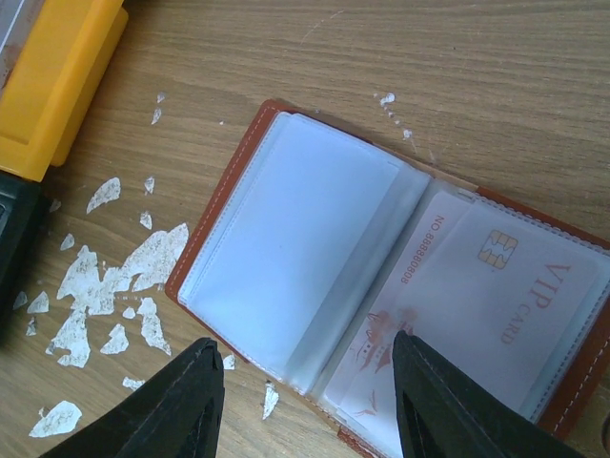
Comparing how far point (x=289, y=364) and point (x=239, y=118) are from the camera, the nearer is point (x=289, y=364).
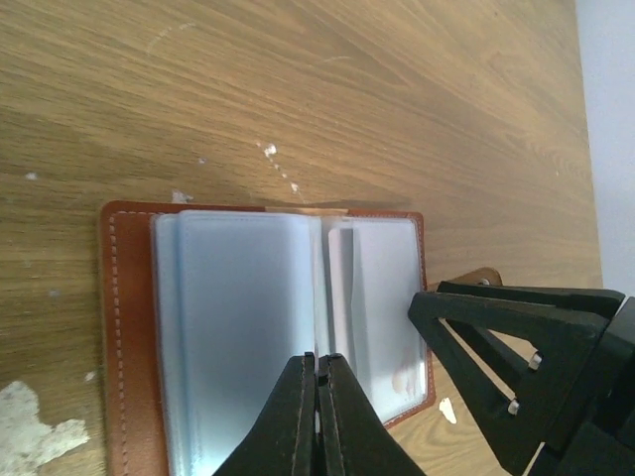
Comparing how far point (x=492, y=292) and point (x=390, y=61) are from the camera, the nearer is point (x=492, y=292).
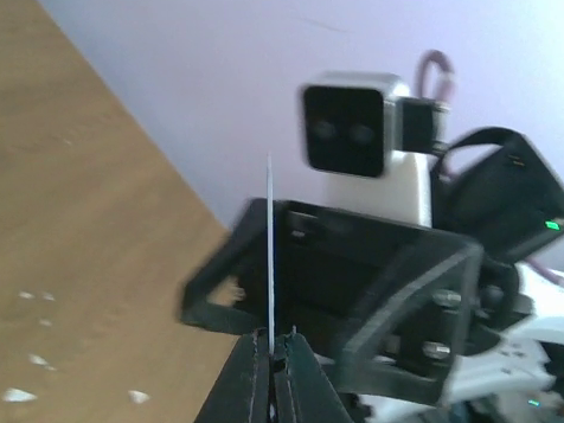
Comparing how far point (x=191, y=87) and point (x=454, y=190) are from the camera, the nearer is point (x=454, y=190).
